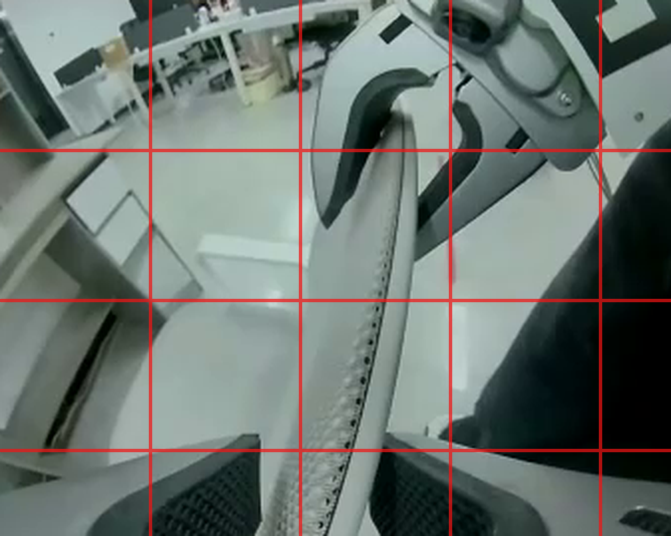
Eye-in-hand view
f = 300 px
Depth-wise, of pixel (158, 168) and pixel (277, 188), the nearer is pixel (277, 188).
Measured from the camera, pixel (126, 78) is 2.37 metres away.
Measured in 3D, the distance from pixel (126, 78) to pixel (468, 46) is 3.63 metres.
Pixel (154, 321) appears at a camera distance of 1.02 metres.
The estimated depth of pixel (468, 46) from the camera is 0.10 metres.
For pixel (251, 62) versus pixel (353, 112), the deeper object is pixel (251, 62).
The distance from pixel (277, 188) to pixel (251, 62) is 1.63 metres.
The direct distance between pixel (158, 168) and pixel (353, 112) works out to 2.44 metres.
